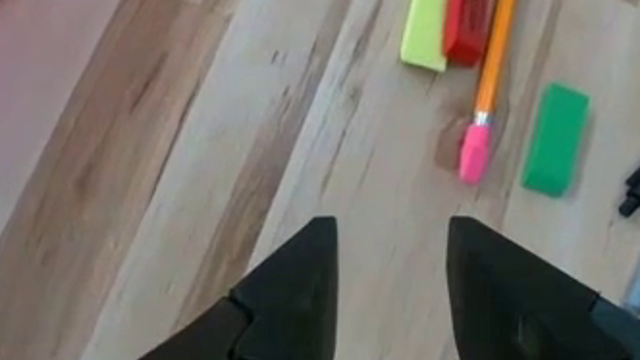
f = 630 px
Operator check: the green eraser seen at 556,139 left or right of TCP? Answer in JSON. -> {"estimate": "right"}
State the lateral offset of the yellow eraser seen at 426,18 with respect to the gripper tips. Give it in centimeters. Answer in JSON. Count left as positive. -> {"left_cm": -2.5}
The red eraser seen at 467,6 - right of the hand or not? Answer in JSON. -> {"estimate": true}
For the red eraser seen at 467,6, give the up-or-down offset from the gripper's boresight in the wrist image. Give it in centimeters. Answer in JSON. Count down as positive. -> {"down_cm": -1.7}
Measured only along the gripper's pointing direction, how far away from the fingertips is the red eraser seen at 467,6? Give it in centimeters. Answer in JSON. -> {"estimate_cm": 18.1}
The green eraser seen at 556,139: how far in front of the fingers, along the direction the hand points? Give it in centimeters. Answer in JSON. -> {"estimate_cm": 16.9}
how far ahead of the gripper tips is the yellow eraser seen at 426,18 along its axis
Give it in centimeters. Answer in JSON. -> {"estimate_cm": 18.5}
